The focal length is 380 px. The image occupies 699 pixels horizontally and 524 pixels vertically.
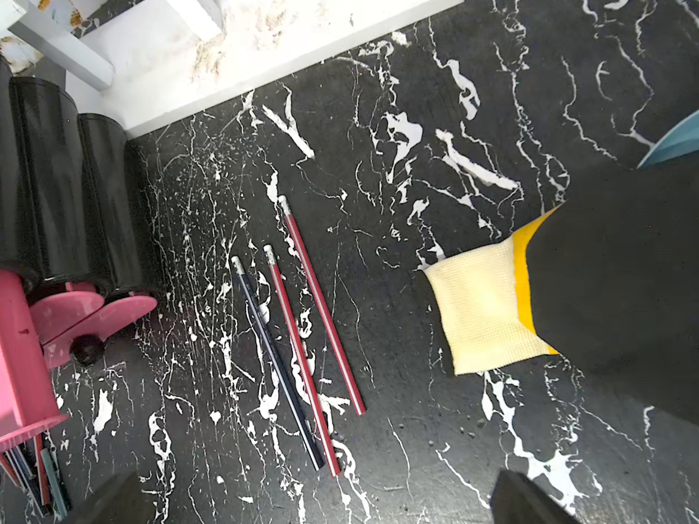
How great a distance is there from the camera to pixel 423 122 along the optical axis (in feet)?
1.033

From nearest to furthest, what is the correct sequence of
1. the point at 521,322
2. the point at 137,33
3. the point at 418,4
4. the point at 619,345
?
the point at 619,345, the point at 521,322, the point at 418,4, the point at 137,33

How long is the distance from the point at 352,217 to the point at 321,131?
8.5 centimetres

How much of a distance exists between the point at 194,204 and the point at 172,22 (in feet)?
0.648

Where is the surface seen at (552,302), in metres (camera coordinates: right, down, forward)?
(0.121, 0.024, 0.237)

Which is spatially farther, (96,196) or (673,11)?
(96,196)

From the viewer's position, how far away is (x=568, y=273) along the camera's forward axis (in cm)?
23.3

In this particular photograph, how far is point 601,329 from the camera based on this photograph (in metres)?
0.226

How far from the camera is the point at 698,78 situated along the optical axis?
0.261 metres

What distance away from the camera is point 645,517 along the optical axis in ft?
0.755

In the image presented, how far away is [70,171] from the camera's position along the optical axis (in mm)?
314

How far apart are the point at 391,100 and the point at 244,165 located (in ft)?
0.495

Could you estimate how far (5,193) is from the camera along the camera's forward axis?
0.253m

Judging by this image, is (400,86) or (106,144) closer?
(400,86)

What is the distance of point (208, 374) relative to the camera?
342mm

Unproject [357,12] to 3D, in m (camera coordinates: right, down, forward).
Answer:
(0.005, -0.201, 0.336)

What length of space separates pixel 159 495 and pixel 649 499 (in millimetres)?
384

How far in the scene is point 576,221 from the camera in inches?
9.24

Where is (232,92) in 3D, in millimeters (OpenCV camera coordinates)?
(-121, -160, 381)

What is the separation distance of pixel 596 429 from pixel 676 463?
1.58 inches

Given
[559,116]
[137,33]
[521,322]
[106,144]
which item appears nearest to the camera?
[521,322]

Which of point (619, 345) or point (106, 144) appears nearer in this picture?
point (619, 345)

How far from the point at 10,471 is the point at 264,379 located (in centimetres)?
35.7
